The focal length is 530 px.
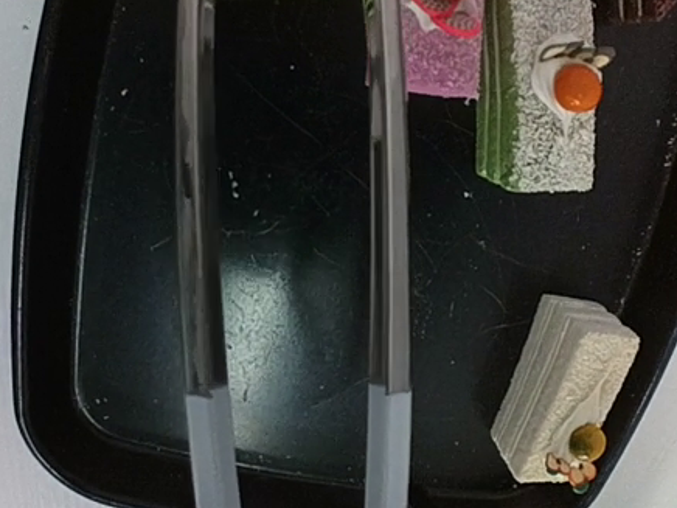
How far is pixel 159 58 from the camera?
15.7 cm

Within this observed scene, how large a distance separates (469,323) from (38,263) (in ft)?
0.50

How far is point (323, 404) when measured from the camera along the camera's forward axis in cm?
20.1

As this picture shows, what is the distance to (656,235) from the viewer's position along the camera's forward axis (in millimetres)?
188

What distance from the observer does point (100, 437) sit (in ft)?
0.64

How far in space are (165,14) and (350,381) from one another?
0.14 m

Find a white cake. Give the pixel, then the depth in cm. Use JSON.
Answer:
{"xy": [567, 382], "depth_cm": 16.8}

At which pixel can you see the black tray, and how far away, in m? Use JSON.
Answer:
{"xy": [275, 328], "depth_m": 0.189}

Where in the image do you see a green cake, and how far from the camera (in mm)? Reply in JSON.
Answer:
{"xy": [539, 80], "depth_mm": 132}

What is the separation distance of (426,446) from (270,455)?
0.210 feet

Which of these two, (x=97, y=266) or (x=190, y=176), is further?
(x=97, y=266)

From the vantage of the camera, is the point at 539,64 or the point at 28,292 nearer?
the point at 539,64

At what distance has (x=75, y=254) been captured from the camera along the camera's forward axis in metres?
0.17

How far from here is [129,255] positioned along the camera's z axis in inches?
6.93

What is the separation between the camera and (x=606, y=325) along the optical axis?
6.72 inches

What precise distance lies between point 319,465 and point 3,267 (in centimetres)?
14.8

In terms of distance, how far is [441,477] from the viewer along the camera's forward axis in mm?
218

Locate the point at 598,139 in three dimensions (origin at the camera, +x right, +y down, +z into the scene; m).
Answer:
(0.096, -0.041, 0.177)

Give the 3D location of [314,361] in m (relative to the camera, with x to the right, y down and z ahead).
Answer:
(-0.009, 0.039, 0.194)

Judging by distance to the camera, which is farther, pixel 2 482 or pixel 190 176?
pixel 2 482
